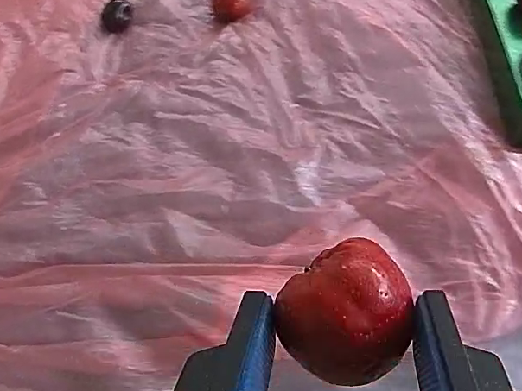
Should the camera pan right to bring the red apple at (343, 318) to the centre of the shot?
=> Yes.
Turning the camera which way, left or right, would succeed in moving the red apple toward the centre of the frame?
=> Right.
